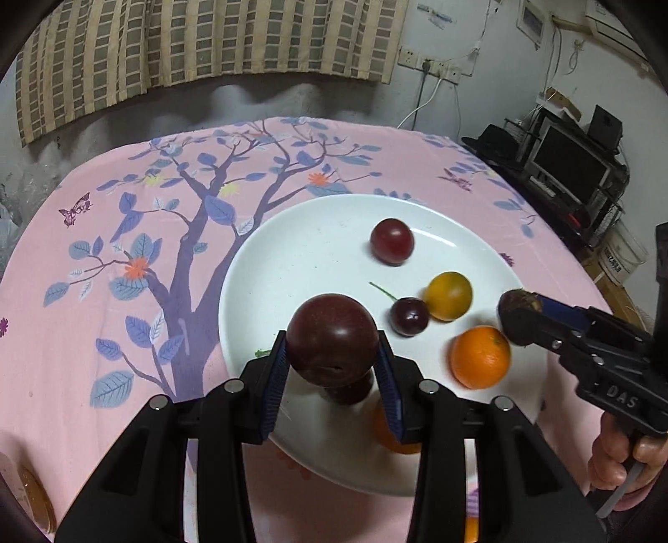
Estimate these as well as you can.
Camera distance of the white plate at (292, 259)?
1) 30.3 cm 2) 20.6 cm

2)

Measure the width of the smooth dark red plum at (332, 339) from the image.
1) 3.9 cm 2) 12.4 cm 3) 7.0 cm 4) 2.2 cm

1)

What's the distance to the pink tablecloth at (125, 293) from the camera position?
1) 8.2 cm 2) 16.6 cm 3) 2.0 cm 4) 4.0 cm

2)

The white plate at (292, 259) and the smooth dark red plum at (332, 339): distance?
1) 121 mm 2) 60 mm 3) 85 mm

1)

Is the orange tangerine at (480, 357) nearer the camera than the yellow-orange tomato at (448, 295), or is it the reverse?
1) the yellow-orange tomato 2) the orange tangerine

2)

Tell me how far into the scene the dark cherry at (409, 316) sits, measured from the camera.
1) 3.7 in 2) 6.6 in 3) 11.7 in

2)

